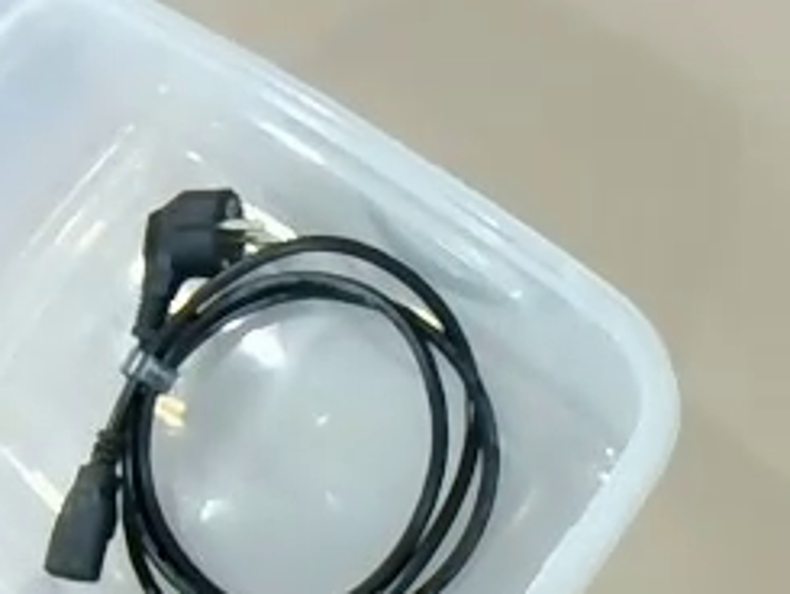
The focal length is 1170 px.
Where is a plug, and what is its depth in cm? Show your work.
Pixel: (201, 230)
Edge pixels: (140, 293), (236, 193)
Size in the image = sqrt((236 - 140)**2 + (293 - 193)**2) = 139 px
True size ~ 5.6 cm
Distance = focal length * true size / size in the image = 1170 * 5.6 / 139 = 47.1 cm
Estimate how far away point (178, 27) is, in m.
0.406
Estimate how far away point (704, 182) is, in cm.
46.4
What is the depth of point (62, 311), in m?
0.504
